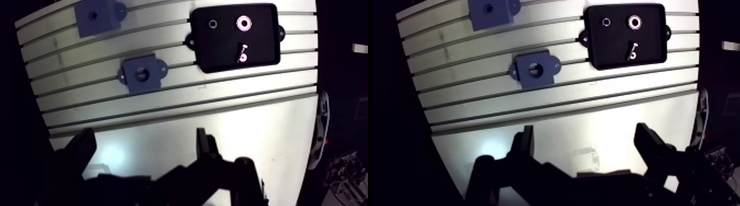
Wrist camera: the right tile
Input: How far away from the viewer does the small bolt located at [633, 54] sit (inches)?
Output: About 18.3 in.
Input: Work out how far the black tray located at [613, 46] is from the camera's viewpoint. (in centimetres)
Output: The black tray located at [613, 46] sits about 46.4 cm away.
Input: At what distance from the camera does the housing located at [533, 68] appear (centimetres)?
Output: Approximately 47.9 cm.
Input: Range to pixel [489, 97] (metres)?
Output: Roughly 0.509 m from the viewpoint.
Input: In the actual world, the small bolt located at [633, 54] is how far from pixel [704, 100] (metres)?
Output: Looks like 0.304 m.
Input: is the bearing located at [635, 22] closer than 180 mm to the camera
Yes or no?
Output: No
